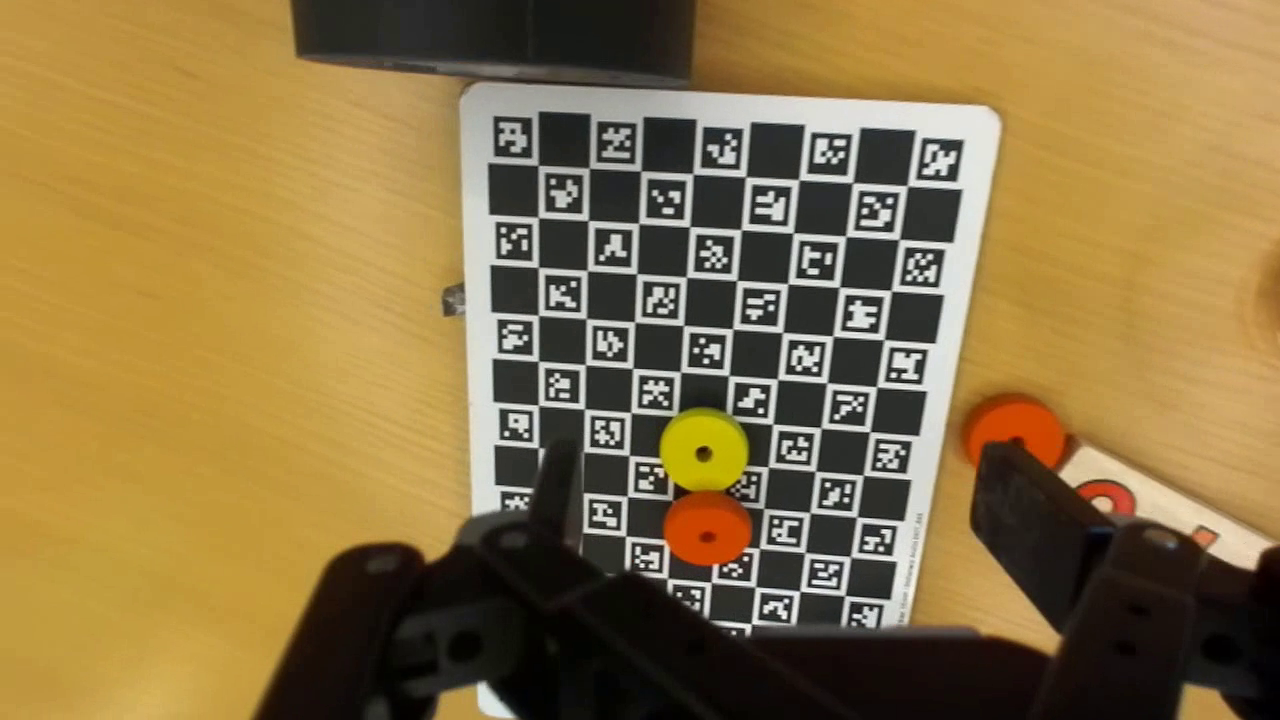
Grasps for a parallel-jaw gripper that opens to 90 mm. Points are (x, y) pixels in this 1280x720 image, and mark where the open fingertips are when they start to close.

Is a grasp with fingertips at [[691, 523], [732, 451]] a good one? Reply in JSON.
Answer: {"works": false, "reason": "too_narrow"}

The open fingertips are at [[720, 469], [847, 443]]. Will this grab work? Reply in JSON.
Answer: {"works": false, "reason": "finger_hits_object"}

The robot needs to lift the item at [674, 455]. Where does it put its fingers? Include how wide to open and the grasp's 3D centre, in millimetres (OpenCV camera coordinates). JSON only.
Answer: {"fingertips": [[644, 497], [765, 474]], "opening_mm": 53, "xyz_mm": [26, 52, 312]}

